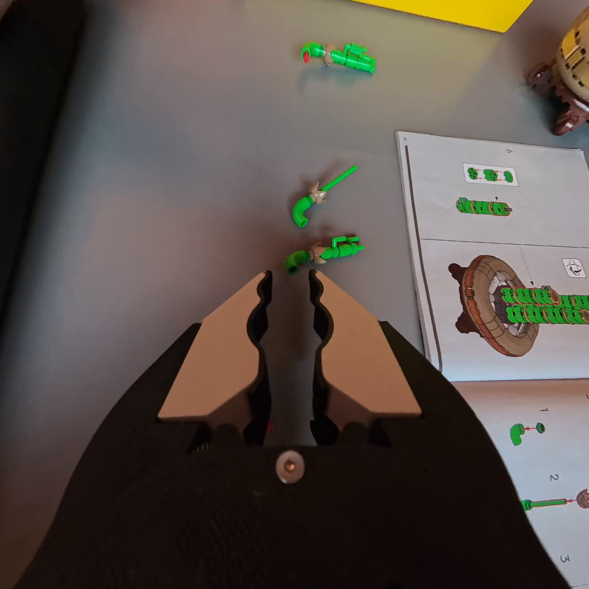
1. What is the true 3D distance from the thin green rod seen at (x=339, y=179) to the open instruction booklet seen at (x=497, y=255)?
5.2 in
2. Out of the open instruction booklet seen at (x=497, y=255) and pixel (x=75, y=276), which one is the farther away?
the open instruction booklet seen at (x=497, y=255)
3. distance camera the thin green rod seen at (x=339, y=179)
6.9 in
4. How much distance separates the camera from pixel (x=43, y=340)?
5.4 in
